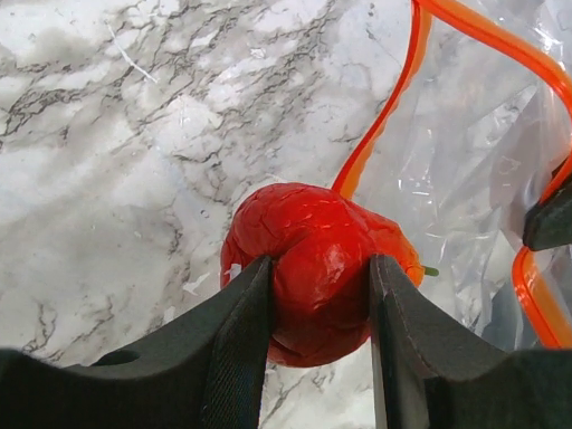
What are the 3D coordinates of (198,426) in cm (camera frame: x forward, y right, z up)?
(7.4, -1.3, -3.1)

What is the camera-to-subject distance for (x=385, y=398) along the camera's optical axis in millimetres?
108

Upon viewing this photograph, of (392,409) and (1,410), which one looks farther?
(392,409)

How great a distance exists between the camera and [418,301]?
3.98 inches

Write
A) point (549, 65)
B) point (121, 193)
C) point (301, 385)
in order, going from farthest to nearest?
point (301, 385) → point (121, 193) → point (549, 65)

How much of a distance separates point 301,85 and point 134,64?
0.110 metres

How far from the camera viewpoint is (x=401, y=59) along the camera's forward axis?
1.257ft

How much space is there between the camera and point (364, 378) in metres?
0.349

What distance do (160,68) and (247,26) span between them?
68mm

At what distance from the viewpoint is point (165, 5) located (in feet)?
1.002

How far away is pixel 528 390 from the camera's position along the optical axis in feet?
0.113

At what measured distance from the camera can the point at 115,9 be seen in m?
0.293

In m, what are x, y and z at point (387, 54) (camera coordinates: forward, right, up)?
(0.378, 0.081, 0.128)

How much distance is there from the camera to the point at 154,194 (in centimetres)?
29.6

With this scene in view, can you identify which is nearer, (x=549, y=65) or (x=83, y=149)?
(x=549, y=65)

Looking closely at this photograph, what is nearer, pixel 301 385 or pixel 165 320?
pixel 165 320

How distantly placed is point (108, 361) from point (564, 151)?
0.411 ft

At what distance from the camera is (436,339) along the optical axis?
0.081 meters

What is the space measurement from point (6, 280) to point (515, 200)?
9.66 inches

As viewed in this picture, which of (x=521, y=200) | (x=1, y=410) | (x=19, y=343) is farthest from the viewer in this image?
(x=19, y=343)

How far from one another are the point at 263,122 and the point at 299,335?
216mm

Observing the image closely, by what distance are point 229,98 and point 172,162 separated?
0.186ft

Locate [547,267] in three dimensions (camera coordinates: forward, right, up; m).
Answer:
(0.156, 0.090, -0.018)
